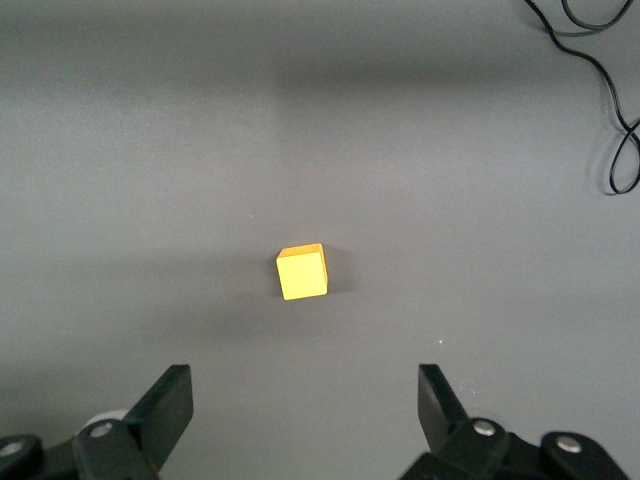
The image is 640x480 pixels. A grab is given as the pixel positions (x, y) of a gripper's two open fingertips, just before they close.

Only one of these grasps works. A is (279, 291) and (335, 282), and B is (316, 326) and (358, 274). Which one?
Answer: A

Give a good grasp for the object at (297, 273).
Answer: [[274, 273], [333, 264]]

